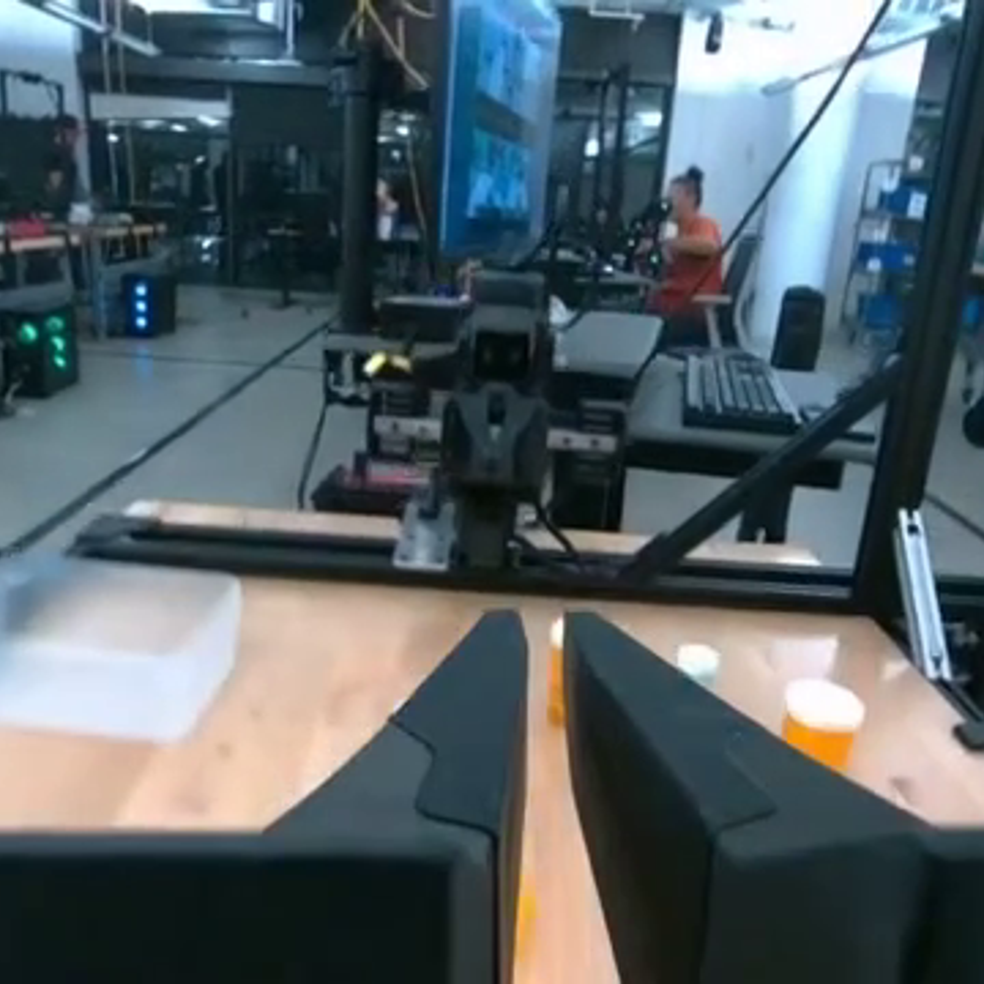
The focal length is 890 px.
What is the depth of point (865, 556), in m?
0.801
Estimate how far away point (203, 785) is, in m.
0.519
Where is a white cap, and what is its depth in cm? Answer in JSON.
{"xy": [826, 709], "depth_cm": 52.3}
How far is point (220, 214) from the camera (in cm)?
541.4
